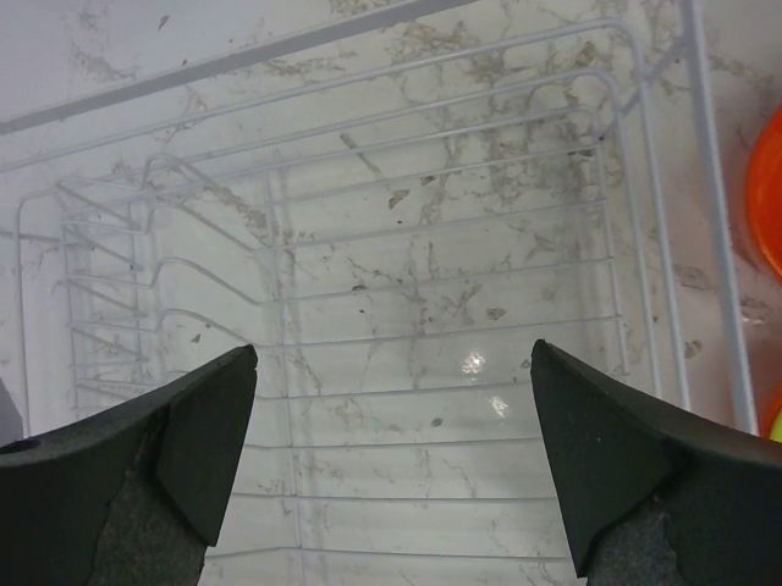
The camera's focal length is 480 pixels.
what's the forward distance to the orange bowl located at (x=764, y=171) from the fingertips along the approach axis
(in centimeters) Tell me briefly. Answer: About 8.4cm along the axis.
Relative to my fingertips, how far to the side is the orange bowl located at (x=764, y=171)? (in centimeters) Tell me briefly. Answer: That's 15.4cm right.
